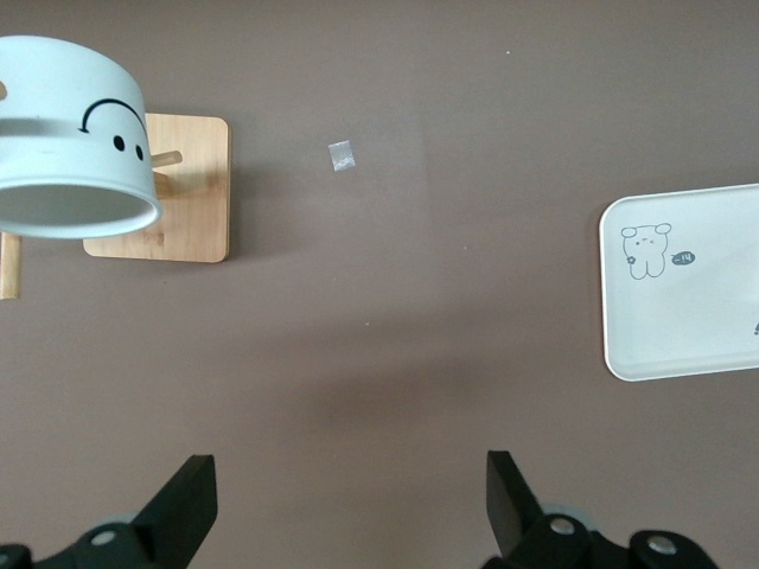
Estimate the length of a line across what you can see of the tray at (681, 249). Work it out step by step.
Actual size ≈ 21.9 cm
Edge pixels: (678, 192), (686, 374)
Apparent size = √((686 - 678)² + (374 - 192)²) = 182 px
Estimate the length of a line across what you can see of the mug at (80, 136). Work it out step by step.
Actual size ≈ 12.0 cm
Edge pixels: (80, 45), (80, 237)
Apparent size = 237 - 45 = 192 px
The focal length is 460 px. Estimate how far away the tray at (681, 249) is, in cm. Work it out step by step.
Depth = focal length · actual size / apparent size = 460 · 21.9 / 182 = 55.4 cm
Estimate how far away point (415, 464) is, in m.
0.56
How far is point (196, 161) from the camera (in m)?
0.50
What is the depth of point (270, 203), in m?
0.52
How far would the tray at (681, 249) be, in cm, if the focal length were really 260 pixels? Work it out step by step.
Depth = focal length · actual size / apparent size = 260 · 21.9 / 182 = 31.3 cm
